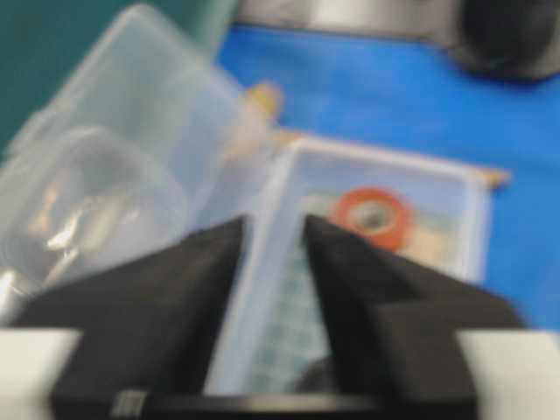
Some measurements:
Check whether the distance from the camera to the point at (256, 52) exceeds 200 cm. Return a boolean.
False
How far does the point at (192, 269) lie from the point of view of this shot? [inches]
4.5 in.
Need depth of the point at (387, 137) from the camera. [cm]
64.6 cm.
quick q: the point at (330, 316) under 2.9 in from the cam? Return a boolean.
False
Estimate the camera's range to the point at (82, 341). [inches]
3.5 in.
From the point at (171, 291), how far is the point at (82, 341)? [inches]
0.7 in.
